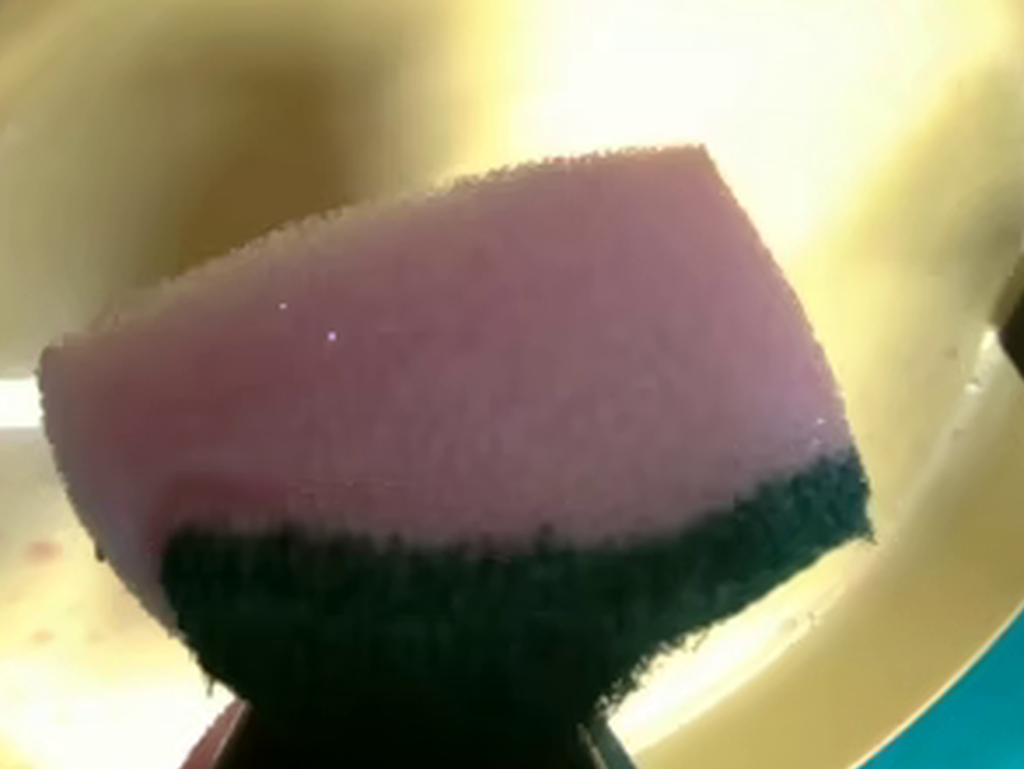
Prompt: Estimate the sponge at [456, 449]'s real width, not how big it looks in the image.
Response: about 4.8 cm

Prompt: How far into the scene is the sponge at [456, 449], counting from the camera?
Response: about 7.0 cm

